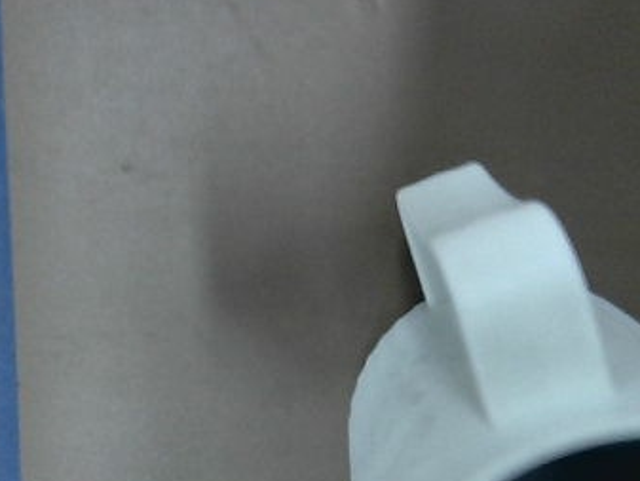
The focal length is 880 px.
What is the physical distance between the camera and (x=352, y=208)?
0.206 metres

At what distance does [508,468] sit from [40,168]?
4.95 inches

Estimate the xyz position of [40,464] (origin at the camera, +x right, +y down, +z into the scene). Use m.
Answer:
(-0.072, 0.058, 0.221)

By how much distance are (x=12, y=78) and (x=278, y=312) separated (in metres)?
0.080

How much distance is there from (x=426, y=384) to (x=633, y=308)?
7.1 centimetres

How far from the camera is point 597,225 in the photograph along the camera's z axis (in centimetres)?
20.9

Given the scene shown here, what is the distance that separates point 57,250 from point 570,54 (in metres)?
0.124

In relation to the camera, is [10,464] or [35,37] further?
[10,464]

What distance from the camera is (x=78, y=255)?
206mm

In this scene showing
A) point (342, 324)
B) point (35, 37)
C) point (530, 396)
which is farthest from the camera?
point (342, 324)

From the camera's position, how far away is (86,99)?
19.7cm

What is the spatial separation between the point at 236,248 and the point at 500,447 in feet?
0.298

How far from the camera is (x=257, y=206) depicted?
0.205 m

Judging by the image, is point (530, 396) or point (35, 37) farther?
point (35, 37)

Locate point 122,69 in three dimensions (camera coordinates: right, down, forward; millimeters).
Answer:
(-44, -38, 195)

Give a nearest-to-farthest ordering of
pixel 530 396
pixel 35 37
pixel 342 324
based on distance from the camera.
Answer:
pixel 530 396, pixel 35 37, pixel 342 324

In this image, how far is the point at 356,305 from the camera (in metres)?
0.212

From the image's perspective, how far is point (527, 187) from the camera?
0.675 feet

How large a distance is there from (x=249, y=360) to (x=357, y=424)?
34mm

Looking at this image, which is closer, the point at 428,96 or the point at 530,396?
the point at 530,396

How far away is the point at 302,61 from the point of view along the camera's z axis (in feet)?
0.645

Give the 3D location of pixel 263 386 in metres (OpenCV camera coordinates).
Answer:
(-0.014, 0.036, 0.217)

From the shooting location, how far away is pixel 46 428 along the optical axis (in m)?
0.218
